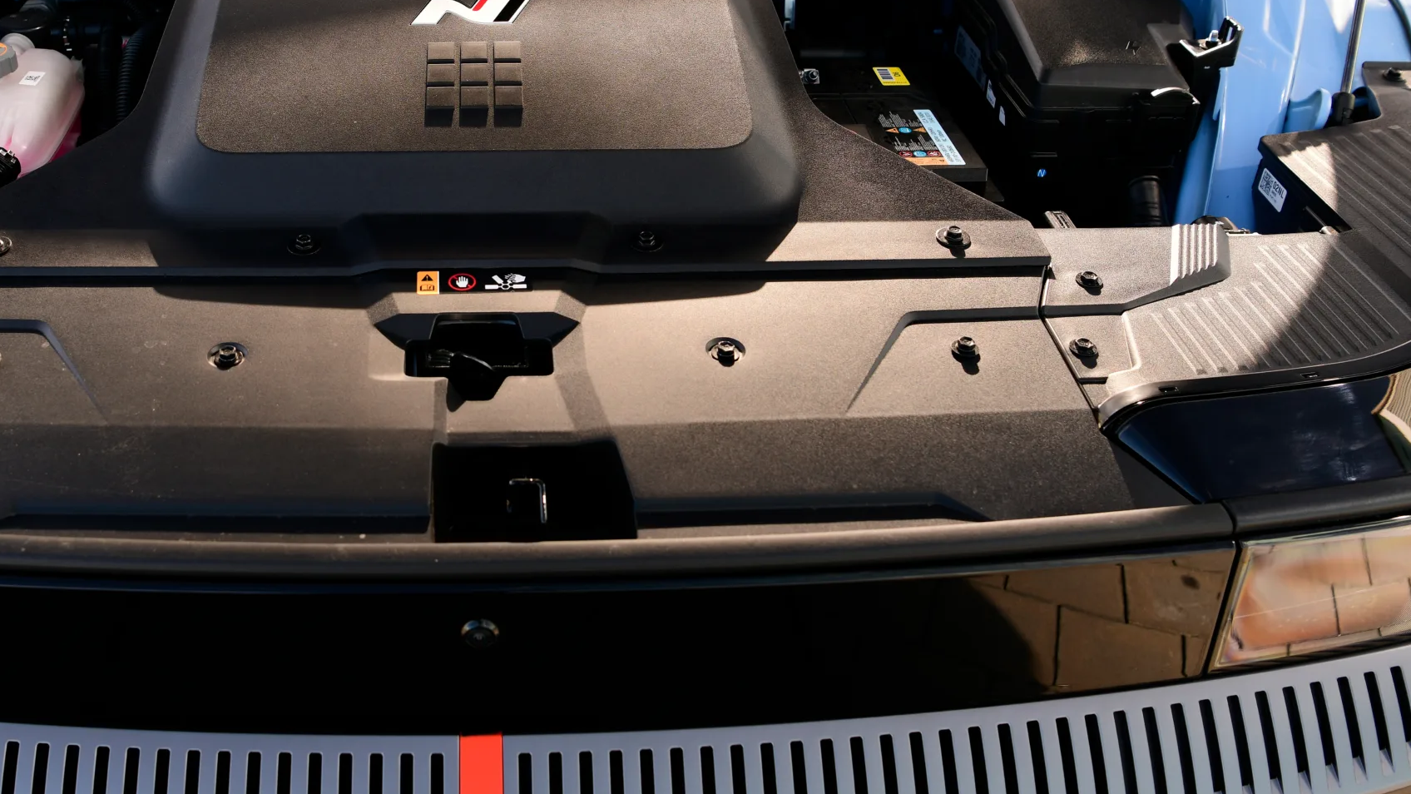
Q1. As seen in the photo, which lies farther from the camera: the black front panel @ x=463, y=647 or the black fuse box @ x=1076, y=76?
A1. black fuse box

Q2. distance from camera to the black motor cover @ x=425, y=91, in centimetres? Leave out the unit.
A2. 146.1

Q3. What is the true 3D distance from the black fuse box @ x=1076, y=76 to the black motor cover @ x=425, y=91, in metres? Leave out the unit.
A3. 0.569

